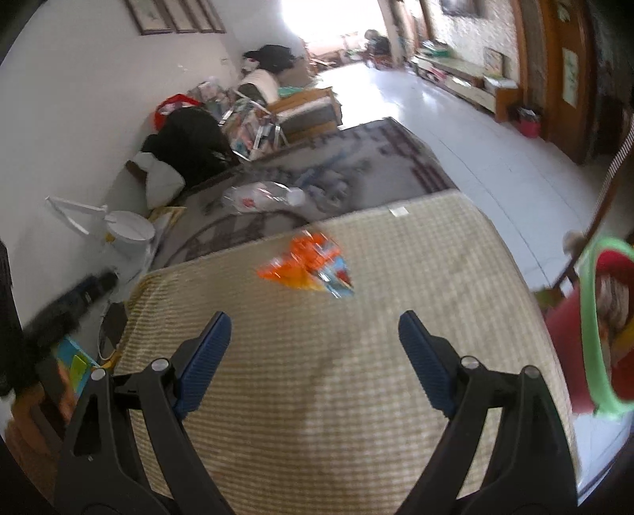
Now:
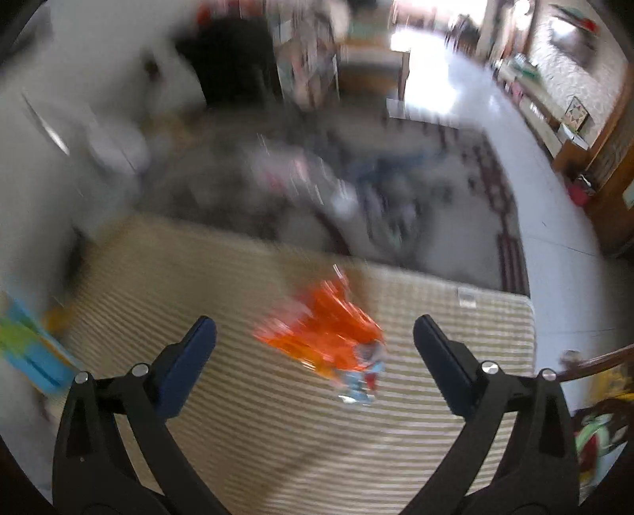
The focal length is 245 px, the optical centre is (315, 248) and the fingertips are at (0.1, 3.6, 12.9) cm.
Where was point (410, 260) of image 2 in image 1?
[349, 209]
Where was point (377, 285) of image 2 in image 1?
[331, 229]
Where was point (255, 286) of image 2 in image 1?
[253, 263]
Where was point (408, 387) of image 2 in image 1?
[379, 274]
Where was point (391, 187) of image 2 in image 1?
[325, 178]
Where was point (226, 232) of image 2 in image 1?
[227, 248]
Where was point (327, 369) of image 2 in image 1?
[309, 278]
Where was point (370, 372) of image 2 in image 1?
[338, 266]
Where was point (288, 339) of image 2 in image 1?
[278, 271]
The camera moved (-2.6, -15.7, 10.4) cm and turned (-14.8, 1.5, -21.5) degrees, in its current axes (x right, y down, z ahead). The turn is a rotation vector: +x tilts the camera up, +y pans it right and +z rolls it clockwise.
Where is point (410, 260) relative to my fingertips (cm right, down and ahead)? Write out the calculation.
In image 1: (349, 209)
Lens distortion: small
With the camera's turn undone = (349, 209) rotated by (14.8, -1.5, 21.5) degrees = (370, 157)
Disparity in y = 157 − 260 = -103 px
Pixels from centre = 157 − 248 = -91 px
Depth = (focal length × move down − pixels from centre × move ahead) ÷ disparity = (245 × (-15.7) − (-91) × 10.4) ÷ (-103) = (-3846.5 − (-946.4)) ÷ (-103) = -2900.1 ÷ (-103) = 28.2 cm
Right of the camera ≈ 11.6 cm
Down from the camera ≈ 1.5 cm
Offset = (right, down, depth) − fingertips = (11.6, 1.5, 28.2) − (0.1, 3.6, 12.9) = (11.5, -2.1, 15.3) cm
Between the fingers? no
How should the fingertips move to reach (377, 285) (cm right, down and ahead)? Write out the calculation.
In image 1: (331, 229)
Lens distortion: small
With the camera's turn undone = (331, 229) rotated by (14.8, -1.5, 21.5) degrees = (344, 171)
Disparity in y = 171 − 285 = -114 px
Pixels from centre = 171 − 248 = -77 px
Depth = (focal length × move down − pixels from centre × move ahead) ÷ disparity = (245 × (-15.7) − (-77) × 10.4) ÷ (-114) = (-3846.5 − (-800.8)) ÷ (-114) = -3045.7 ÷ (-114) = 26.7 cm
Right of the camera ≈ 7.1 cm
Down from the camera ≈ 4.3 cm
Offset = (right, down, depth) − fingertips = (7.1, 4.3, 26.7) − (0.1, 3.6, 12.9) = (7.0, 0.7, 13.8) cm
Between the fingers? no
